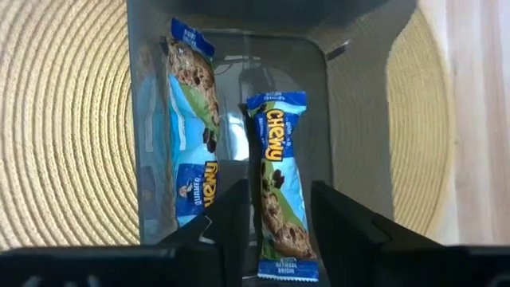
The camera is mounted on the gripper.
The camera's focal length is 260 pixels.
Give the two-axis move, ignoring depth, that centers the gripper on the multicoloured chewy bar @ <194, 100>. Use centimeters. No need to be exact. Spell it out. five centimetres to the left / three centimetres up
